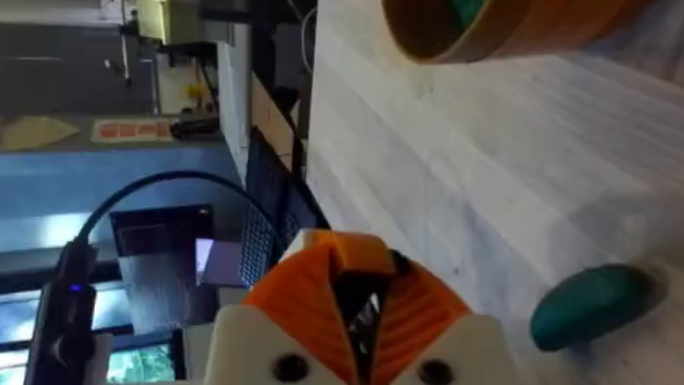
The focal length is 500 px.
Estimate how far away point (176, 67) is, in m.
5.835
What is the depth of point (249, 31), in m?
1.975
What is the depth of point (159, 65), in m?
5.972
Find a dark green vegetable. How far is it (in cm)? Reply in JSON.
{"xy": [595, 301], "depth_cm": 25.0}
